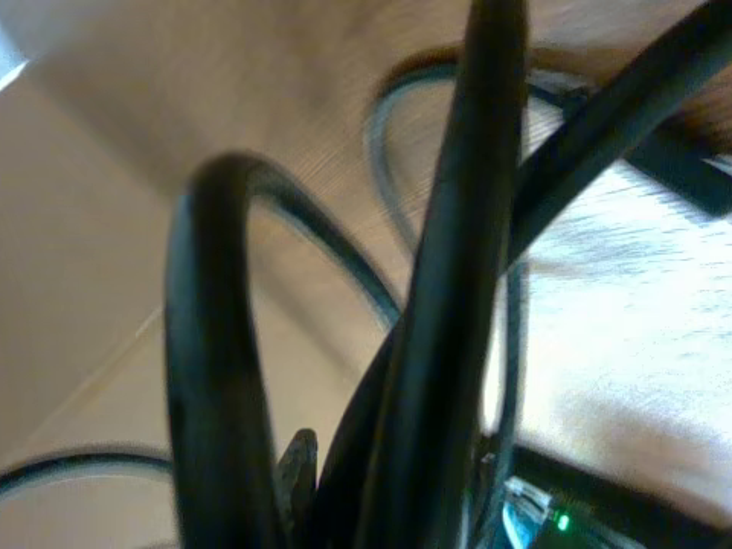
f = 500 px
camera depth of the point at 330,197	30 cm
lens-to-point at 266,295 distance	84 cm
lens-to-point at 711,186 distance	12 cm
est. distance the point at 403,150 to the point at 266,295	67 cm
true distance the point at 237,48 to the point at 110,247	65 cm
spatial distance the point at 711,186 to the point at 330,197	21 cm
